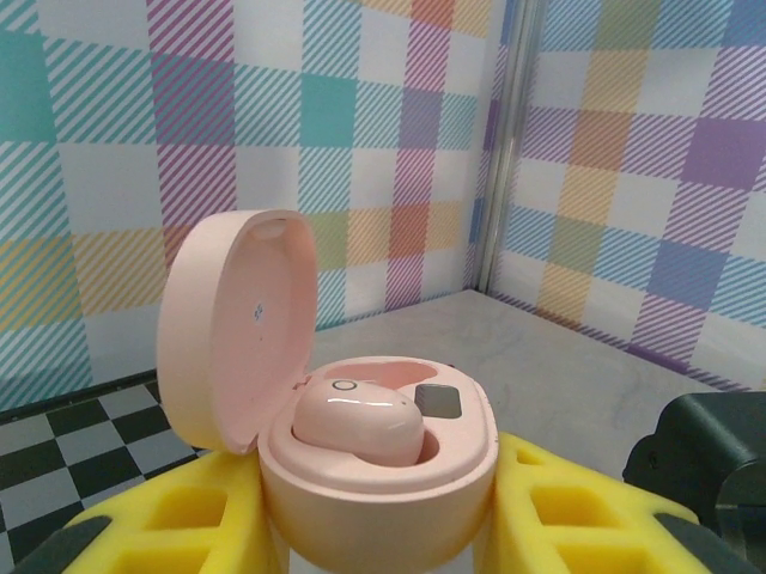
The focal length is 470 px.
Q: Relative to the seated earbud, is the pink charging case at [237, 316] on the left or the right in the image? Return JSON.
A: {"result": "left"}
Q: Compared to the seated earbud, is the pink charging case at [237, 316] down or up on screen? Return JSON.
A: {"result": "up"}
